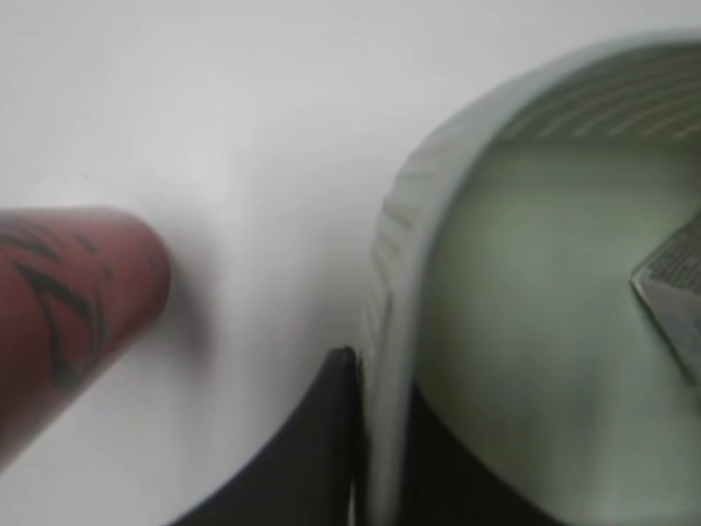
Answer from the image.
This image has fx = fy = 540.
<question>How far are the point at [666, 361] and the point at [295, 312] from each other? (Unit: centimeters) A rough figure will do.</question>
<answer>14</answer>
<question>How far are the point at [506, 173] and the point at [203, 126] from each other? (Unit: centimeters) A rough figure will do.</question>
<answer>11</answer>
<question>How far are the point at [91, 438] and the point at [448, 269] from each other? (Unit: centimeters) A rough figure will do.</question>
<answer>15</answer>
